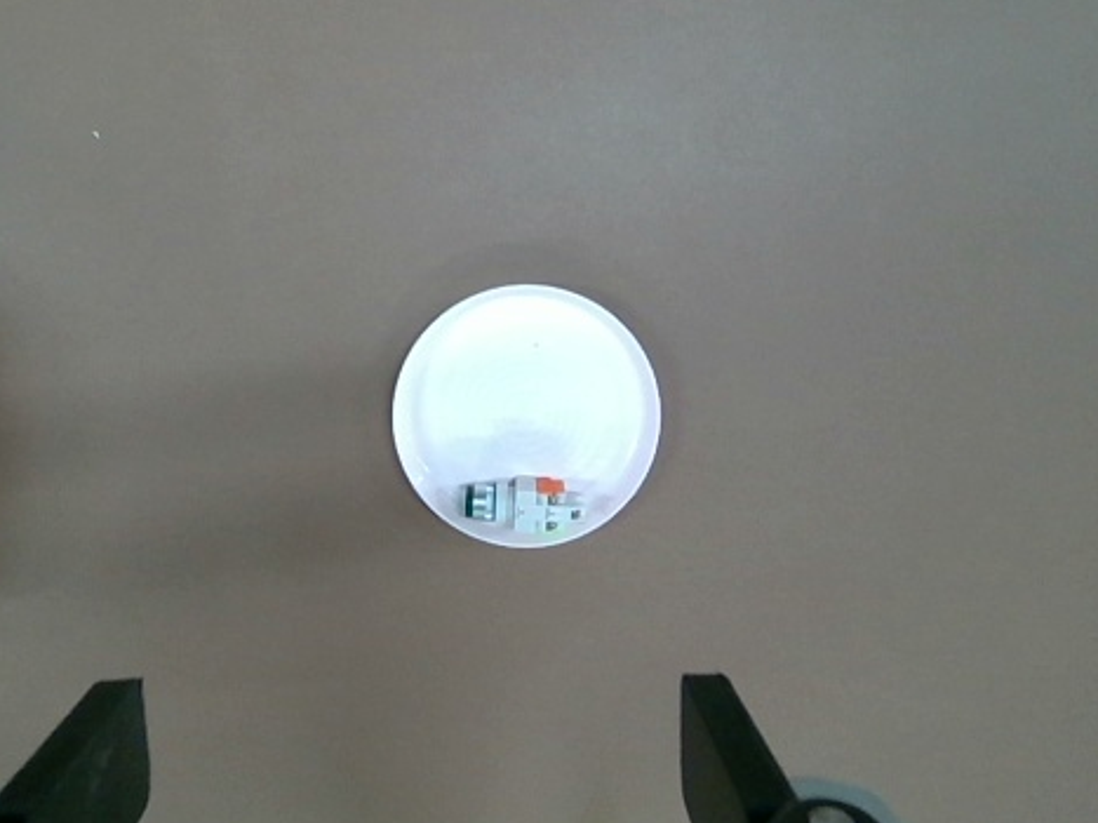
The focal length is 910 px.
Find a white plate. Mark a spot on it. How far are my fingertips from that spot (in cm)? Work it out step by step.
Where the fingertips would meet: at (413, 694), depth ≈ 16.4 cm
White plate: at (525, 382), depth ≈ 64.0 cm
Forward = object depth - fingertip depth = 64.0 - 16.4 = 47.6 cm
Right of the fingertips ≈ 4.7 cm
Down from the fingertips ≈ -4.7 cm
Total distance = √(forward² + right² + down²) = √(47.6² + 4.7² + (-4.7)²) = 48.1 cm
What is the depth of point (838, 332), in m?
0.63
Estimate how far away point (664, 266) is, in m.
0.63
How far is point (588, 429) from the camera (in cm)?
64.3
